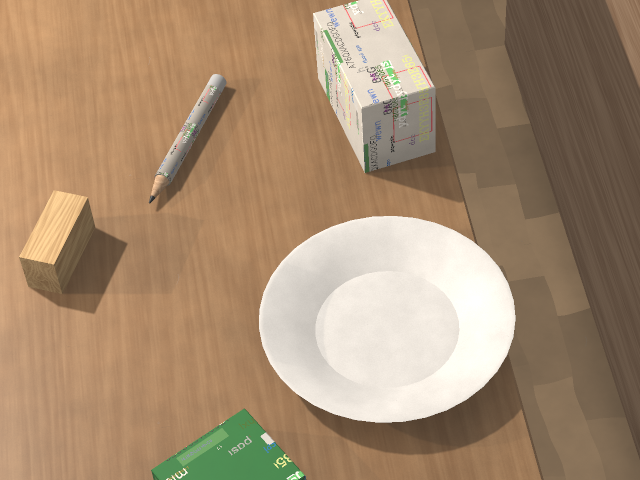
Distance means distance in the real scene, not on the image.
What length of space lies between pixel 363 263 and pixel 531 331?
38.46 inches

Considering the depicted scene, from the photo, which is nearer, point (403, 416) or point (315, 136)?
point (403, 416)

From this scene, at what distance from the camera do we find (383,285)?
1.279m

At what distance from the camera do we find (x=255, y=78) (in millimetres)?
1431

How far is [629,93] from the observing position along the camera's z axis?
1866mm

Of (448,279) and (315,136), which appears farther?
(315,136)

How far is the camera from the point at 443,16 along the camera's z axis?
8.579ft

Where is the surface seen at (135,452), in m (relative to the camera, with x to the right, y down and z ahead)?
(-0.132, 0.152, 1.202)

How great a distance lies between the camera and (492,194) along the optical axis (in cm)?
238.2

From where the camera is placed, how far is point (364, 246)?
129.3cm

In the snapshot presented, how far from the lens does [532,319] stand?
7.352 ft

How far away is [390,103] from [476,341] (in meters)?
0.203

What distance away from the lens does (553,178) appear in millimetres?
2358

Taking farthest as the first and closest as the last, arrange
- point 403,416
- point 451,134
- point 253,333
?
point 451,134
point 253,333
point 403,416

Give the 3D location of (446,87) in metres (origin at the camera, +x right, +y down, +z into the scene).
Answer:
(0.189, -0.228, 2.518)

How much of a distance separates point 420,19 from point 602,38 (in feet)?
2.277

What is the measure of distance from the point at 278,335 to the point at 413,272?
0.395 ft
